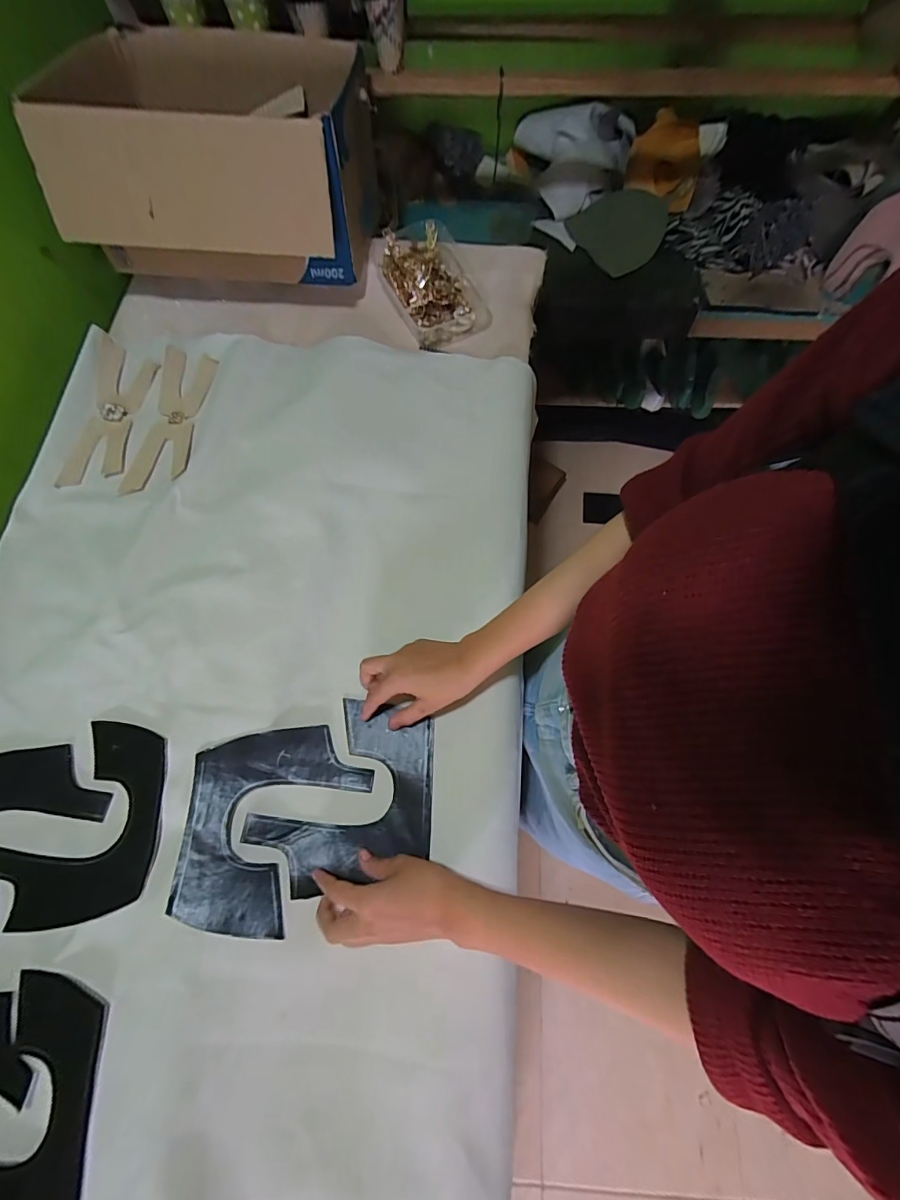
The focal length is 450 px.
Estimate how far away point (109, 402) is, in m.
0.603
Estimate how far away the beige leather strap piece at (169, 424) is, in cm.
60.2
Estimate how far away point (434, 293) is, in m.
0.627
